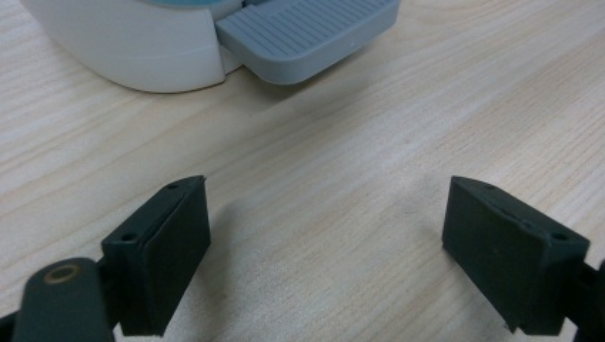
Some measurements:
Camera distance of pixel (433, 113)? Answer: About 0.134 meters.
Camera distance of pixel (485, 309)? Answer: About 0.096 meters.
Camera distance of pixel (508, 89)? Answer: About 0.142 meters.
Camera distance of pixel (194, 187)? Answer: About 0.080 meters.
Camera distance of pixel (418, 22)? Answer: About 0.164 meters.
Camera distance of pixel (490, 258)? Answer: About 0.074 meters.
